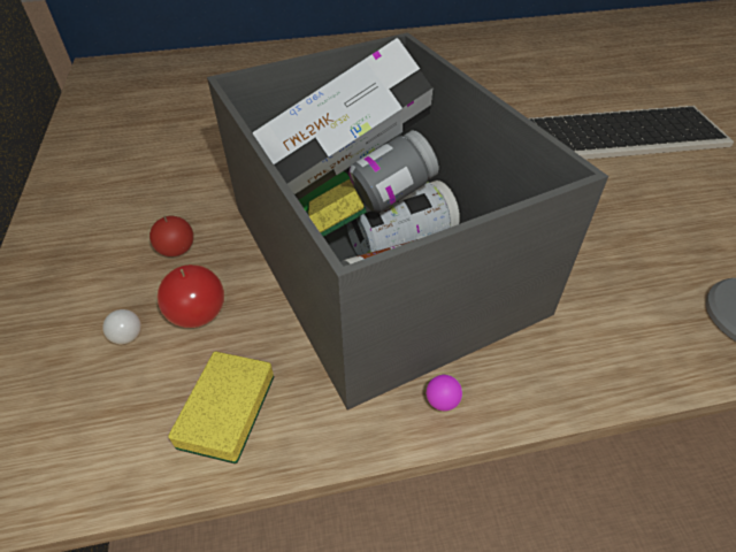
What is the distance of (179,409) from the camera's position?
1.962 ft

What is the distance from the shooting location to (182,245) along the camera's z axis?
74.2cm

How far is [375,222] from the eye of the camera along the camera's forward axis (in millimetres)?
690

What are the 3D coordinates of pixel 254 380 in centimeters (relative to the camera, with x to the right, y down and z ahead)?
(-12.6, 11.6, 59.0)

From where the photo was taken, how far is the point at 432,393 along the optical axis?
575mm

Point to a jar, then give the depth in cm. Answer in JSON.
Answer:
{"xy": [405, 219], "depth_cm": 70.3}

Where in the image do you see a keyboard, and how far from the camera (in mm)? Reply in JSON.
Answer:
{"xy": [635, 131], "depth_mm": 964}

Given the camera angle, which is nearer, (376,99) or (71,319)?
(376,99)

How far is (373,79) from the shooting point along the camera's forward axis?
0.582 meters

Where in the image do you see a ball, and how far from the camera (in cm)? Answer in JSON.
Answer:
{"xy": [121, 327], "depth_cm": 63.4}

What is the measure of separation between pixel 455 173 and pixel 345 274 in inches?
15.47

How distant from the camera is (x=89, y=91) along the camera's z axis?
1113 millimetres

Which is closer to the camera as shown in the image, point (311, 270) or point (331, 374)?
point (311, 270)

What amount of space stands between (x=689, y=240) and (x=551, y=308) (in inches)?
11.24

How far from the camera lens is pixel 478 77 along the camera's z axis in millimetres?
1148

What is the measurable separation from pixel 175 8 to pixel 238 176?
27.94 inches

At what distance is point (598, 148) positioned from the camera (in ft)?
3.051

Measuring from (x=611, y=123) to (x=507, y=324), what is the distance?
0.562 meters

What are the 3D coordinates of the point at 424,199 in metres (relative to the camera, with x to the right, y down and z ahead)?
(0.077, -0.104, 0.717)
